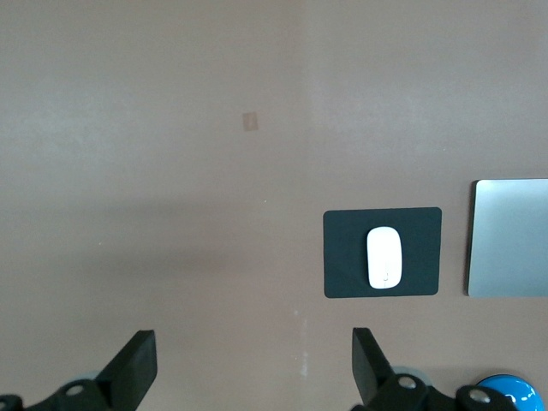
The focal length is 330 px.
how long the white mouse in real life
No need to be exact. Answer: 108 mm.
